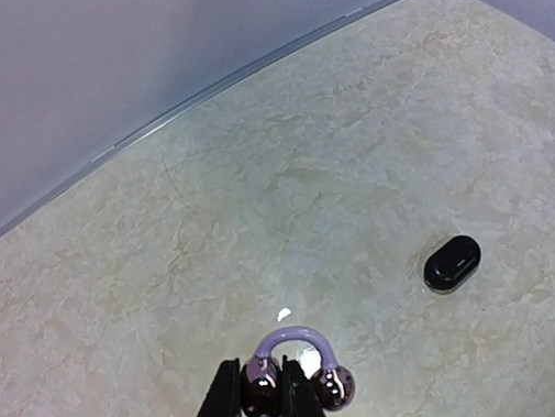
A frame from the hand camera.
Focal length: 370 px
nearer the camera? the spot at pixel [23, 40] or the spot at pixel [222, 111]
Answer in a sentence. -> The spot at pixel [23, 40] is nearer the lens.
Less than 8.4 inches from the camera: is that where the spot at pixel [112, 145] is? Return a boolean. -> false
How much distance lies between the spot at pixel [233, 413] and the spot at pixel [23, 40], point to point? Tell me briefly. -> Best guess: 19.2 inches.
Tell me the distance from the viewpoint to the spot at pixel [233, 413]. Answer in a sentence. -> It's 2.8 inches away.
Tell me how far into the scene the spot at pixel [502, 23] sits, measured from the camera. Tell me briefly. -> Depth: 21.7 inches.
